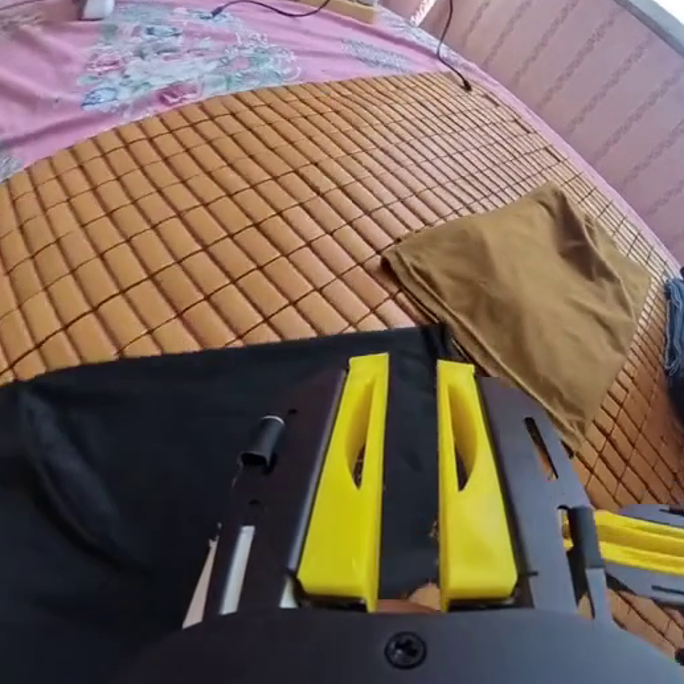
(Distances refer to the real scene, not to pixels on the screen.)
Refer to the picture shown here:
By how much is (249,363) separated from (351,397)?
153 millimetres

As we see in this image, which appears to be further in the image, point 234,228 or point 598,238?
point 598,238

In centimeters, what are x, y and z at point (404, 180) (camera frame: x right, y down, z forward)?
(6.3, -17.7, 38.2)

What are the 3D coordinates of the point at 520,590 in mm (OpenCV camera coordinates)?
(31, 46, 53)

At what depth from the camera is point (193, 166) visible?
31.3 centimetres

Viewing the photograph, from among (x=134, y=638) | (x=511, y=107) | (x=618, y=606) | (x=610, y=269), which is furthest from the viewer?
(x=511, y=107)

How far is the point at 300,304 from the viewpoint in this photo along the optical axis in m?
0.28

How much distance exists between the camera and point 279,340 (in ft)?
0.84

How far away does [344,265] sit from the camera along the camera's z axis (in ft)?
1.00

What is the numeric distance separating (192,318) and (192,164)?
161 millimetres

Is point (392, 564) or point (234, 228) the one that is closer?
point (392, 564)

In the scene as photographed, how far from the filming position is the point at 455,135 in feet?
1.54

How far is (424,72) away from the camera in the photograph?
552 mm

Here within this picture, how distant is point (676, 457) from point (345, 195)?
1.615 ft

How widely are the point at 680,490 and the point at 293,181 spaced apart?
55.4 cm

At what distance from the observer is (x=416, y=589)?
20.2 centimetres

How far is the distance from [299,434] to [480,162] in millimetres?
493

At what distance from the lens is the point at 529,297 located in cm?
32.9

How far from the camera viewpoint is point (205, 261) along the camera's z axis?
274 millimetres

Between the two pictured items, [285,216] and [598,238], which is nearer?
[285,216]

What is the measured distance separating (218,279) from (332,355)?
0.10 m

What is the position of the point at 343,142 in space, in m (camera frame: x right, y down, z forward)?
(-0.006, -0.221, 0.384)

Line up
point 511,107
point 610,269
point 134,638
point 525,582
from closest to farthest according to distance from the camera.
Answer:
point 525,582, point 134,638, point 610,269, point 511,107
